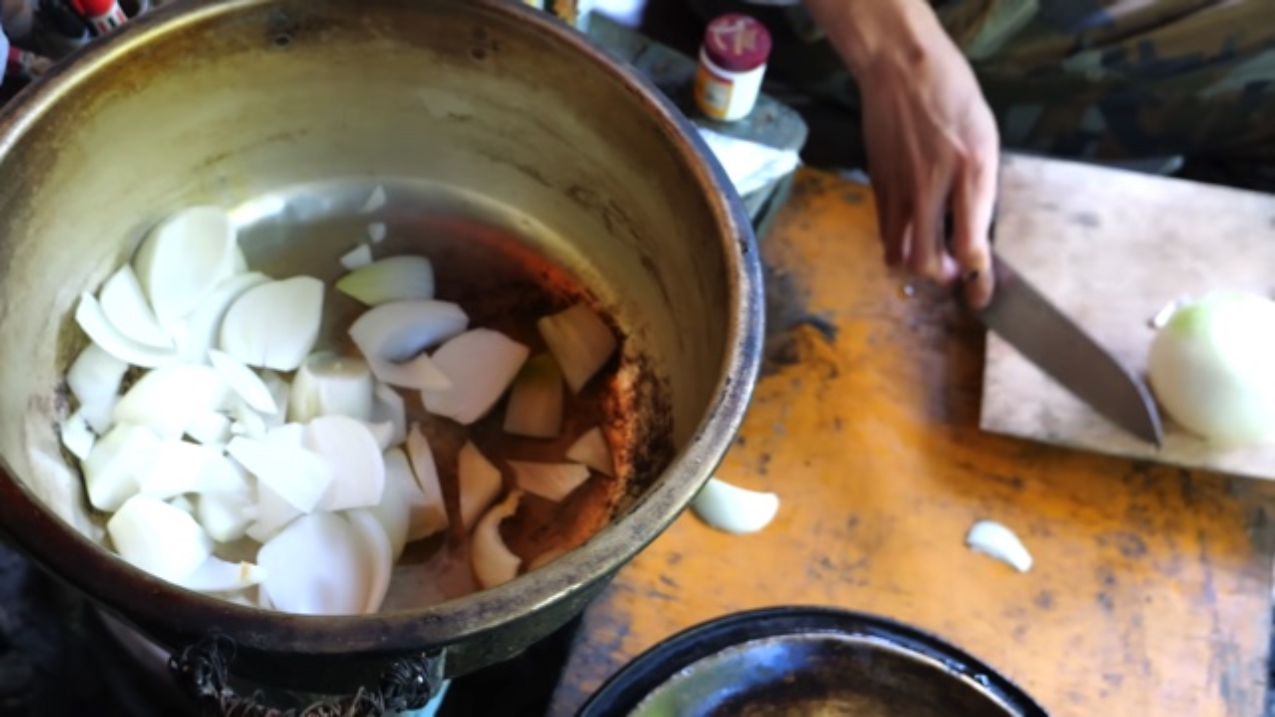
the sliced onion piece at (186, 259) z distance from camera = 118 centimeters
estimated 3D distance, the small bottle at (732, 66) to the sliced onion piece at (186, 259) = 40 centimeters
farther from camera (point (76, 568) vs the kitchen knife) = the kitchen knife
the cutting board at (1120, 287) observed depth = 136 centimeters
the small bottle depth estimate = 128 centimeters
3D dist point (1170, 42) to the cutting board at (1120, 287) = 27 centimeters
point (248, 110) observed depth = 118 centimeters
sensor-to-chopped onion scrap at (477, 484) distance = 116 centimeters
